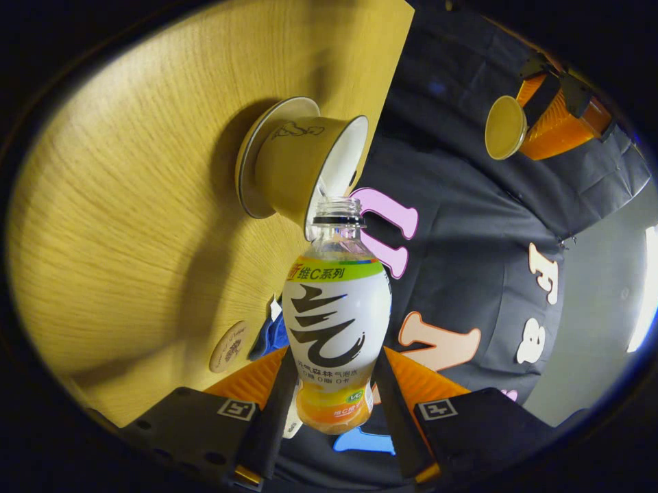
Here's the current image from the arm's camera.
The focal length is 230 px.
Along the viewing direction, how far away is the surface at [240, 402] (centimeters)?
6.5

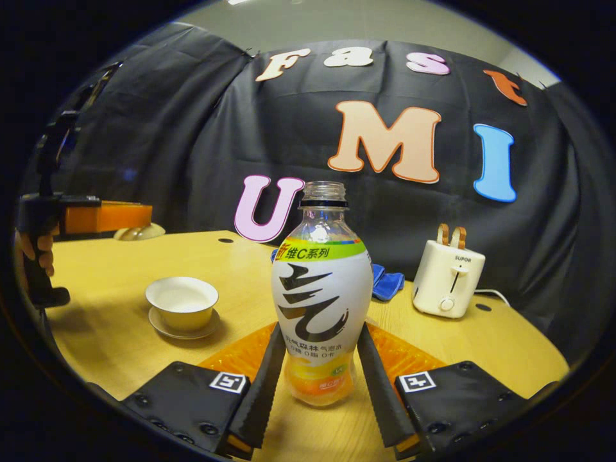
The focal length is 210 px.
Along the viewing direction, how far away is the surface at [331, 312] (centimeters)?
10.3

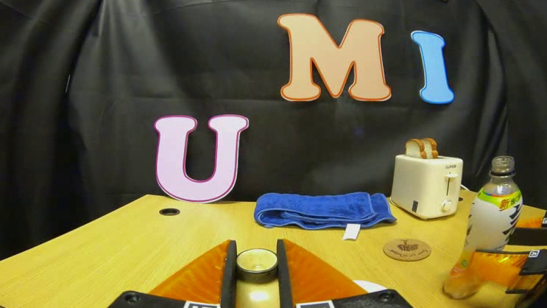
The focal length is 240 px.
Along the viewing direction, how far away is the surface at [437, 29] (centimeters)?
62.2

